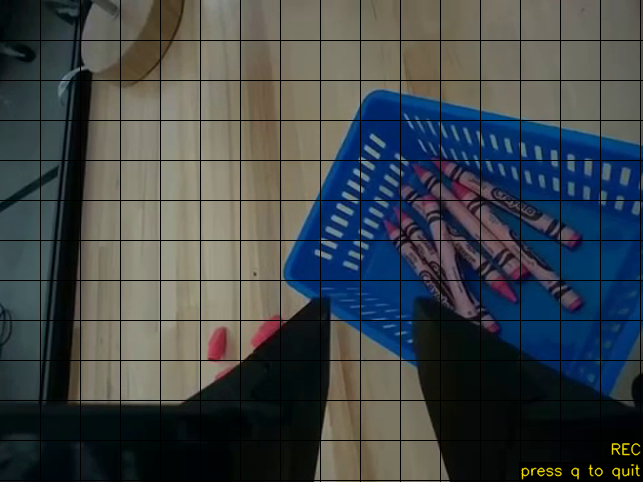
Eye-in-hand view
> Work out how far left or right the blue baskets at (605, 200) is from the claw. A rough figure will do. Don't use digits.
Eleven centimetres right
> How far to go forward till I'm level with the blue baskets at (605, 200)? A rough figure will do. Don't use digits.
Ten centimetres
